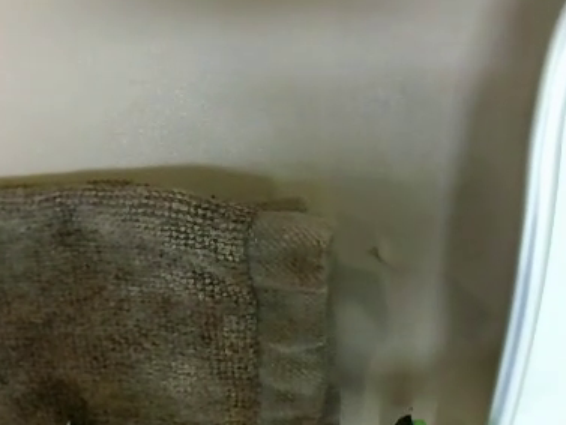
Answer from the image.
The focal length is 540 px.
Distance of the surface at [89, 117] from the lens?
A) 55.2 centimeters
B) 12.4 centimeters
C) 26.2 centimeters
B)

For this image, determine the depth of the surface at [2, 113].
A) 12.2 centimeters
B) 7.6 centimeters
A)

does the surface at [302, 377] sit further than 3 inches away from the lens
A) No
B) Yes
B)

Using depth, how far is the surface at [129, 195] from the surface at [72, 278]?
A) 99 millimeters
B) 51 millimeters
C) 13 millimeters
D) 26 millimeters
D)

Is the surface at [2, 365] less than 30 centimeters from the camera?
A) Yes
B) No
A)

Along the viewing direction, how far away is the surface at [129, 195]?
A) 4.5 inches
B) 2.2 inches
A)

